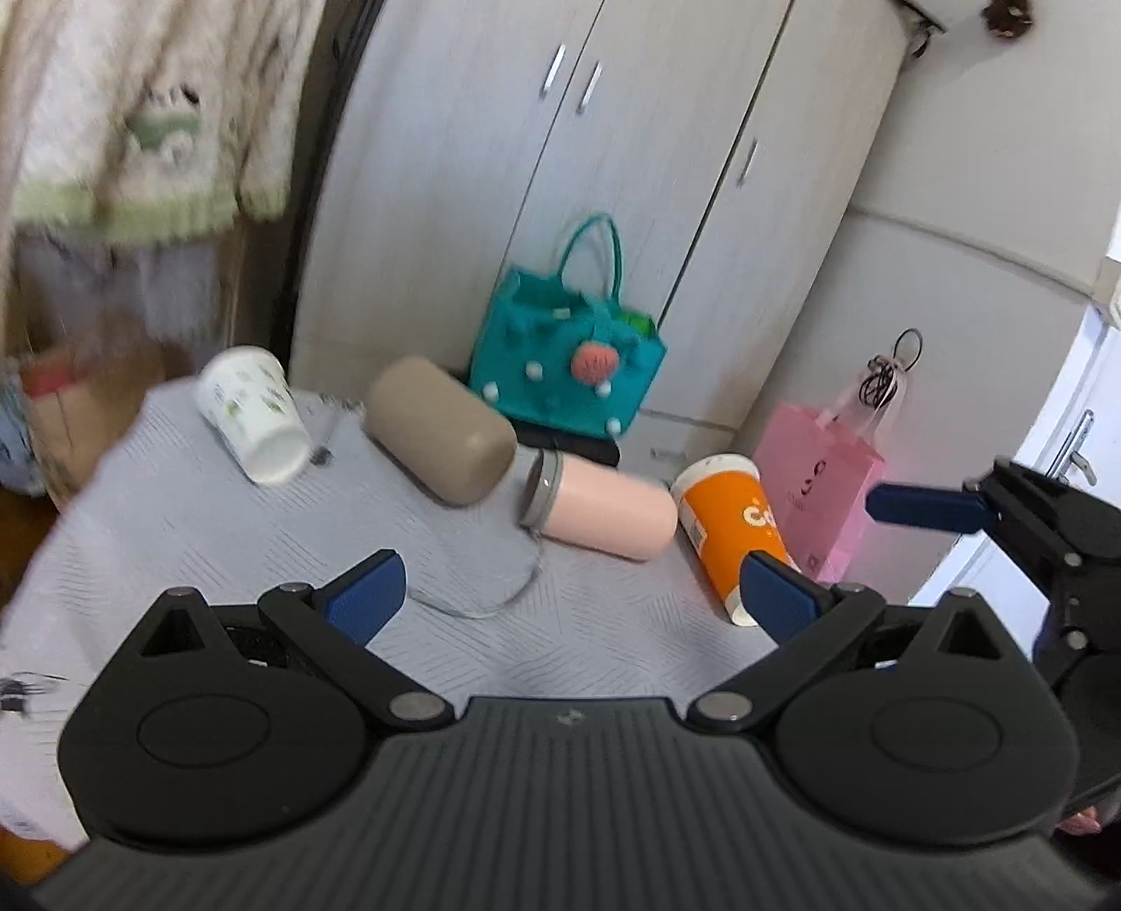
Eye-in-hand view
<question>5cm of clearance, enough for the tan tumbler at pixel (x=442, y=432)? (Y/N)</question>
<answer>N.</answer>
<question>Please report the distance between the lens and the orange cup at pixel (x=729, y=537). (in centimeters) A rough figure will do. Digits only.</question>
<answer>40</answer>
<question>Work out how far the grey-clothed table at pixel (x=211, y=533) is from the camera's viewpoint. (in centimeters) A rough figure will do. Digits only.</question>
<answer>26</answer>
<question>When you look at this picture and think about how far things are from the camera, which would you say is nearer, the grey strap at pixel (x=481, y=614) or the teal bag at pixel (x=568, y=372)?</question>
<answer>grey strap</answer>
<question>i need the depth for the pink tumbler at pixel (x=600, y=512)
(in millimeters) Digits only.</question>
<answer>374</answer>
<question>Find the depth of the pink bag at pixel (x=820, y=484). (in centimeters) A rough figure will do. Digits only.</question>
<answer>91</answer>
